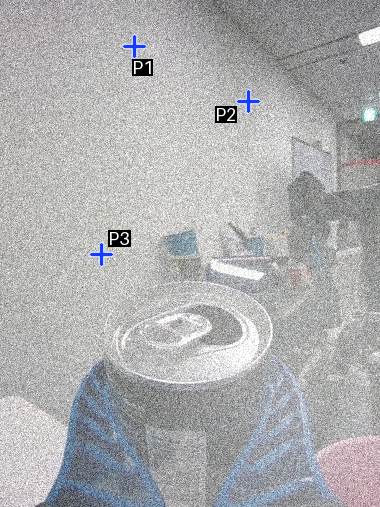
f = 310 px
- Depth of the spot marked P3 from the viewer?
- 1.57 m
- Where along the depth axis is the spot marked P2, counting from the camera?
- 2.82 m
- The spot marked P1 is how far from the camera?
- 1.71 m
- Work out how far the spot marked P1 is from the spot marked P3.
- 1.18 m
